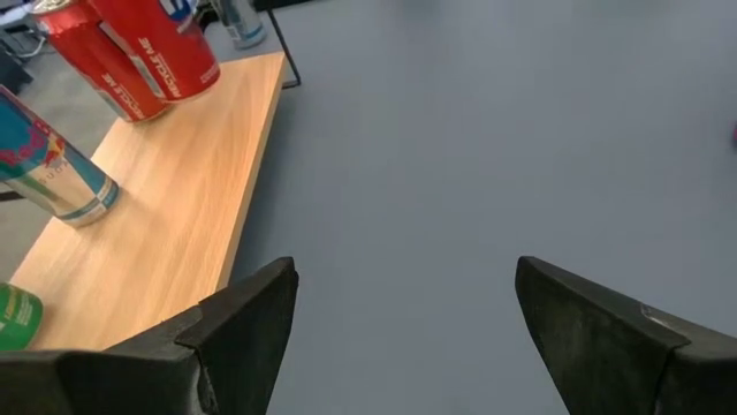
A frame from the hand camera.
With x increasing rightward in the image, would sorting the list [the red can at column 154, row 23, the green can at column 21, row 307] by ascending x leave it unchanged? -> no
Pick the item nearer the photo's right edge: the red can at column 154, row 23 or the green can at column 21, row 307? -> the red can
